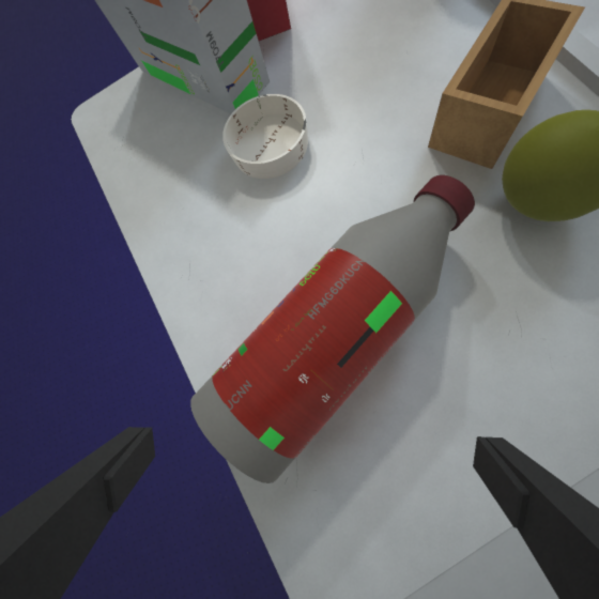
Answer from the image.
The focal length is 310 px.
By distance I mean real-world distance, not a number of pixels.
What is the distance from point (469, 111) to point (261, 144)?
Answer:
5.8 inches.
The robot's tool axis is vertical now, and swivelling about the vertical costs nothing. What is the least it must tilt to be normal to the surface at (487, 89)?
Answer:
0 degrees.
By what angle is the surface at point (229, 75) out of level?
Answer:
90 degrees.
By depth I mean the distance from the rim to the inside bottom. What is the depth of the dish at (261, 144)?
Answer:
0.6 inches.
